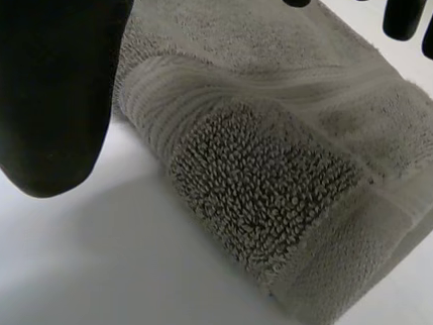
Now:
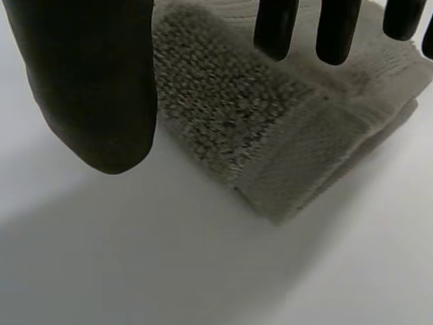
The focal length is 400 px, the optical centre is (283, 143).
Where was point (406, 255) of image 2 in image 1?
out of view
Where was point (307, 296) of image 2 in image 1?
out of view
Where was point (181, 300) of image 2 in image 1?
out of view
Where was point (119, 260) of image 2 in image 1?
out of view
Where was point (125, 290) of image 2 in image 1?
out of view
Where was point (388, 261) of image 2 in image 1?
out of view
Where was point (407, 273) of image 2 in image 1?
out of view
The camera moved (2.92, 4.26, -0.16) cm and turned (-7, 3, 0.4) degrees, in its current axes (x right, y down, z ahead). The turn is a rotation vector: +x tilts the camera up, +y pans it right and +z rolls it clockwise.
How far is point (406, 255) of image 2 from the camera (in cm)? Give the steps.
Match in image 1: out of view, so can't triangulate
Estimated depth ≈ 22.3 cm
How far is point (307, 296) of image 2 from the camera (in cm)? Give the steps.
Match in image 1: out of view, so can't triangulate
Estimated depth ≈ 19.3 cm
